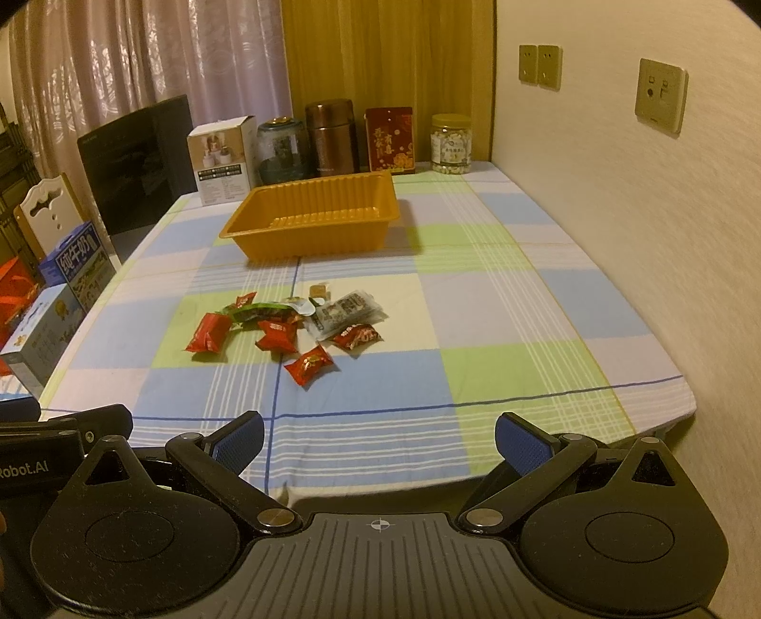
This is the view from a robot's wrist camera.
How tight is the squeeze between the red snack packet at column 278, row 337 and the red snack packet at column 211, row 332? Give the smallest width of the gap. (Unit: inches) 1.5 in.
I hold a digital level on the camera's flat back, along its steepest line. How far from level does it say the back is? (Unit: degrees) 50 degrees.
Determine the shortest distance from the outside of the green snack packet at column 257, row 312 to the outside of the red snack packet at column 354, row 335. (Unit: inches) 2.2 in.
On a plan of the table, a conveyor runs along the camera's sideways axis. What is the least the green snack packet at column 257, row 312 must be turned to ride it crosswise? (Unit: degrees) 79 degrees.
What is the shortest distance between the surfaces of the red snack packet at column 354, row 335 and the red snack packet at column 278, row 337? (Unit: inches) 1.6 in.
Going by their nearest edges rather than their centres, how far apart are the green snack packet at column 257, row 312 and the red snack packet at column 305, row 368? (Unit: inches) 2.3 in.
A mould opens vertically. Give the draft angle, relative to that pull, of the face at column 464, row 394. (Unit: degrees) 90 degrees.
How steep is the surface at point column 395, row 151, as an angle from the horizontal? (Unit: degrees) 89 degrees.
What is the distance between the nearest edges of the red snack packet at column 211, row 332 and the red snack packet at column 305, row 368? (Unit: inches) 3.6 in.
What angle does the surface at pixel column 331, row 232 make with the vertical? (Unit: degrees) 20 degrees.
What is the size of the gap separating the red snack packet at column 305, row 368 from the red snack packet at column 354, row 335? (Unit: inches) 0.8 in.
